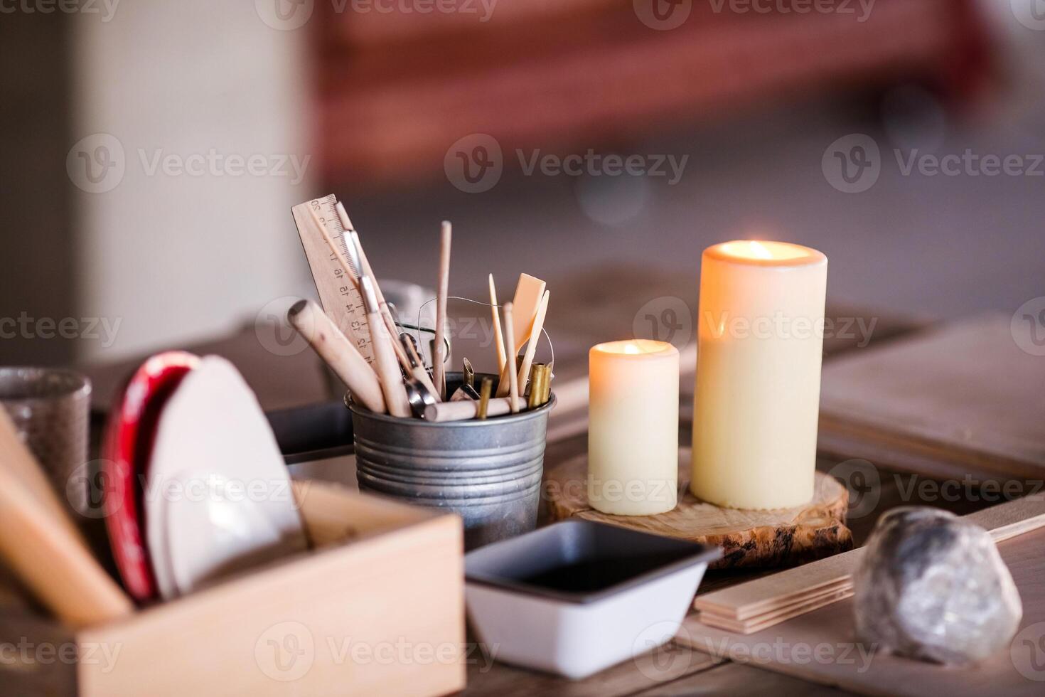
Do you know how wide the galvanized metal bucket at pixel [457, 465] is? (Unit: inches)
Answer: 4.0 inches.
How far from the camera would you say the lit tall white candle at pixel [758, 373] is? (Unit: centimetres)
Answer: 108.0 centimetres.
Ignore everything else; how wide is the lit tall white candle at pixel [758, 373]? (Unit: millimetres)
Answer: 72 millimetres.
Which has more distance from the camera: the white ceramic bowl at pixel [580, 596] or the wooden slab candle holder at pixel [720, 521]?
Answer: The wooden slab candle holder.
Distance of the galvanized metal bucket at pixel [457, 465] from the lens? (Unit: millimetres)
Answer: 995 millimetres.
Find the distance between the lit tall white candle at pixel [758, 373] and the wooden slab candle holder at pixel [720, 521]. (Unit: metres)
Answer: 0.090 metres.
